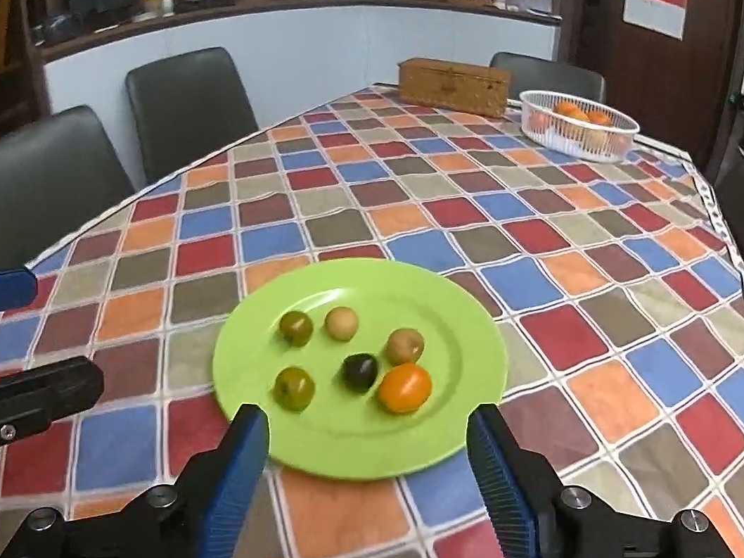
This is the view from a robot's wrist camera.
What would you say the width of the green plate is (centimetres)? 21.5
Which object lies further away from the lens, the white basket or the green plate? white basket
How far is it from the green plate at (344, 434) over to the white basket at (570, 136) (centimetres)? 72.0
